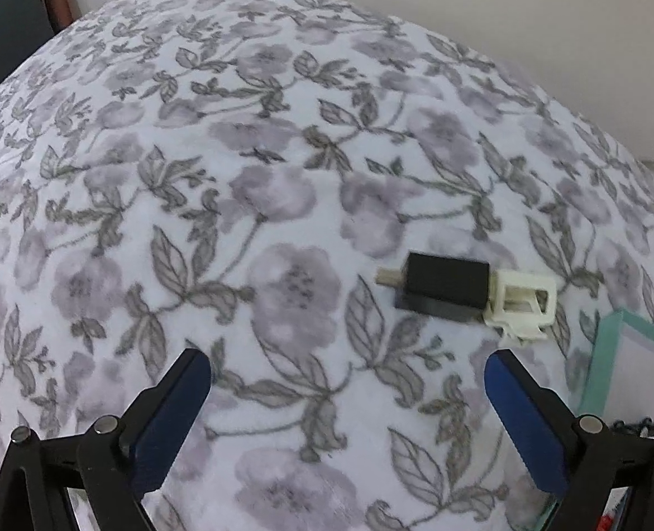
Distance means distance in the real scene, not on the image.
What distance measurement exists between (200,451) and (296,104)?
29.0cm

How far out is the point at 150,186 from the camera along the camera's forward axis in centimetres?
25.0

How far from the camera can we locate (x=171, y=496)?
0.164m

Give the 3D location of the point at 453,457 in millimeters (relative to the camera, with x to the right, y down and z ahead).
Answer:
(78, 122, 182)

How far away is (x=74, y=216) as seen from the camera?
239 millimetres

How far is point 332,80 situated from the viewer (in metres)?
0.307

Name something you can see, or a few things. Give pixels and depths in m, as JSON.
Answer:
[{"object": "floral blanket", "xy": [235, 208], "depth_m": 0.244}, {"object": "black charger block", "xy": [445, 286], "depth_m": 0.187}, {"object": "teal-rimmed white tray", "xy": [593, 376], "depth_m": 0.192}, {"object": "cream plastic clip", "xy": [523, 303], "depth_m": 0.199}]

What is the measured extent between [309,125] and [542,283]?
8.58 inches

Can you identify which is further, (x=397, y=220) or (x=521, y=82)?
(x=521, y=82)

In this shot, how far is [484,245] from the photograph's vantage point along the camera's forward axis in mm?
239

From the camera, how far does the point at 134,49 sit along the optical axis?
0.340m

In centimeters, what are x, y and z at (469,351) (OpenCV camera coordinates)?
(9.4, 5.8, 21.0)

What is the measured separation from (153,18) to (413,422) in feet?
1.994

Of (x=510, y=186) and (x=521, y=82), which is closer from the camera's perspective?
(x=510, y=186)

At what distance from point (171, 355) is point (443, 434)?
181 millimetres

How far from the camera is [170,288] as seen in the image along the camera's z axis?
0.719ft

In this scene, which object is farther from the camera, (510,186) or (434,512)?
(510,186)

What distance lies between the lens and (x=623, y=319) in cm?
19.7
